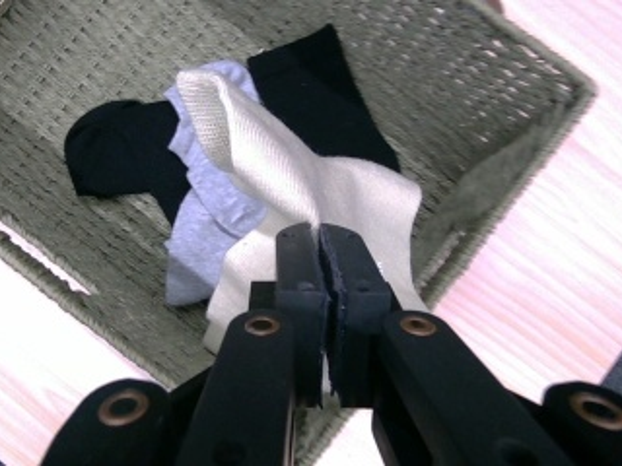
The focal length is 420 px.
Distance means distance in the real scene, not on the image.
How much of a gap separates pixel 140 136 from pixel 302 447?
0.783 ft

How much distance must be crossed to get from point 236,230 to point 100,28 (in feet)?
0.661

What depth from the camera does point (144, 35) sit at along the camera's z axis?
327 millimetres

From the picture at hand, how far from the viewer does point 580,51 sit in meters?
0.354

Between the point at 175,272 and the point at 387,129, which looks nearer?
the point at 175,272

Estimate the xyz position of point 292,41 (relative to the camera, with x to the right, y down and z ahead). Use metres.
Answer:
(-0.015, -0.149, 0.328)

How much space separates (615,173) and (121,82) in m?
0.398

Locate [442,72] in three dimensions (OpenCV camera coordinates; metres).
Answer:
(0.087, -0.108, 0.290)

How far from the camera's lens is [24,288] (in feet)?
1.041

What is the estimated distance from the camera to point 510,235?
344mm

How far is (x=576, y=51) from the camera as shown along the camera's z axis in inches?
13.94

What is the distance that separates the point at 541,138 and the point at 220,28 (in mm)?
246

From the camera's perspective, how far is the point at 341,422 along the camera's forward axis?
21.3 cm

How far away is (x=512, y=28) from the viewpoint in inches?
9.07

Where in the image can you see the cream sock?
(304, 195)

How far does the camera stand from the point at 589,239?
34.9 centimetres

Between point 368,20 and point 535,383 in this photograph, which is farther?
point 535,383
